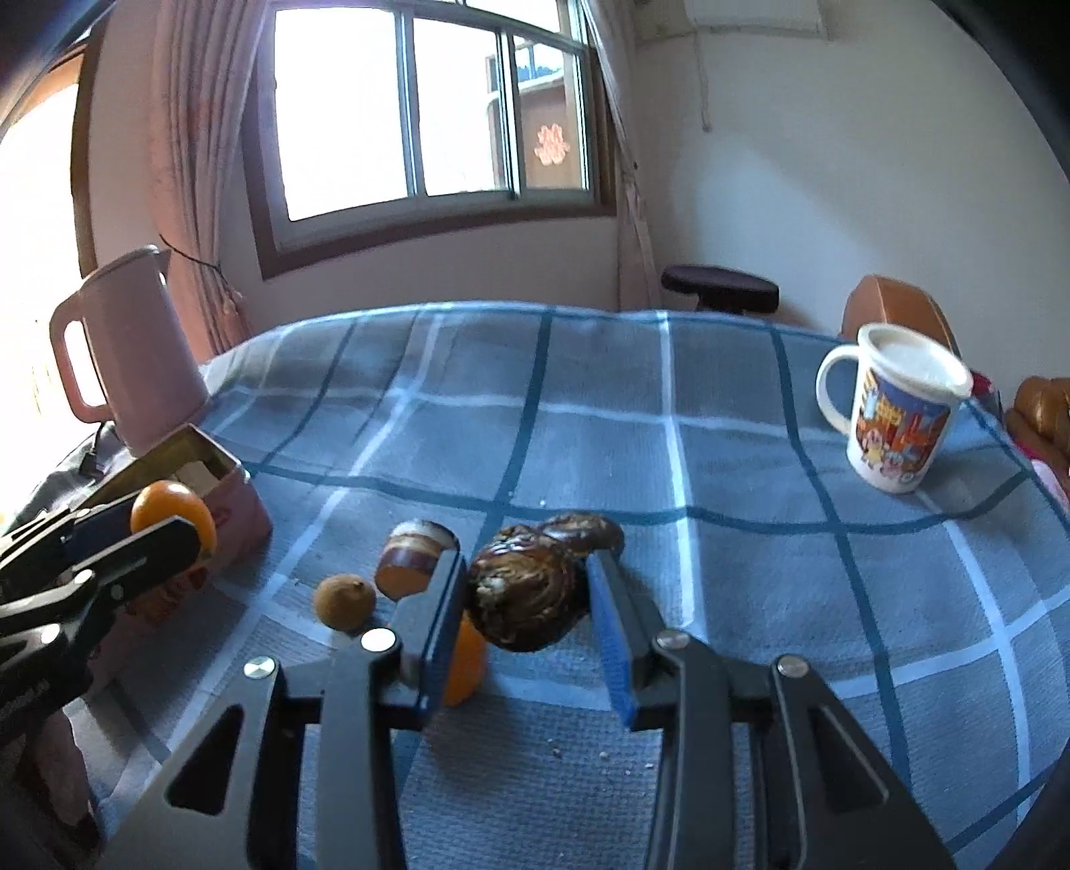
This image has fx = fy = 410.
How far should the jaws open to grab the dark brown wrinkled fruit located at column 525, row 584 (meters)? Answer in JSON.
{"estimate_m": 0.035}
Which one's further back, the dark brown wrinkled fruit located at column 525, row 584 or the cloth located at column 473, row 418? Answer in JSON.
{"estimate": "cloth"}
